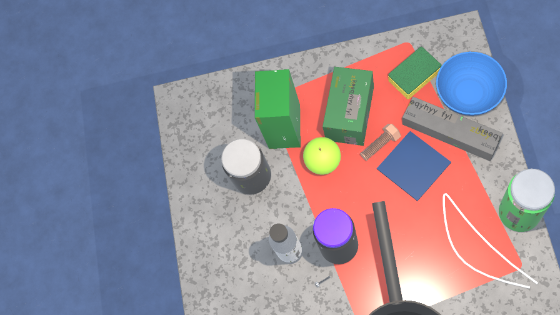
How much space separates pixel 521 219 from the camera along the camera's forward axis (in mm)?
1285

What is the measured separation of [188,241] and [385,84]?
48.7cm

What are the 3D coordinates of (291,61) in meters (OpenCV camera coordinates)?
(0.023, -0.193, 1.542)

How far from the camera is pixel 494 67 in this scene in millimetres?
1438

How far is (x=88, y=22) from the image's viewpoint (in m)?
2.440

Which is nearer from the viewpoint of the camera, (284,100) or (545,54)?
(284,100)

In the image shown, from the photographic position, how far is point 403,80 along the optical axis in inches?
57.48

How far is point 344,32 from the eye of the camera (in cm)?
229.5

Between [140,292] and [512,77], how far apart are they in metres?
1.207

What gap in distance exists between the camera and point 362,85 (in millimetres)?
1420

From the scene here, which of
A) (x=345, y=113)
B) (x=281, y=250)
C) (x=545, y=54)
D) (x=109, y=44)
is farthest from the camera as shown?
(x=109, y=44)

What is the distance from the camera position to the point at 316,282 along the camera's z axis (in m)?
1.378

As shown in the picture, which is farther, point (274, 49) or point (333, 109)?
point (274, 49)

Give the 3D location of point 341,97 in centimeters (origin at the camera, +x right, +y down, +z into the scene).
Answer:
(11.4, -11.2, 141.8)

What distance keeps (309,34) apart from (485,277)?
115.8 centimetres

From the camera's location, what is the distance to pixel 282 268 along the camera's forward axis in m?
1.405

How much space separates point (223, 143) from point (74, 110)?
0.992 m
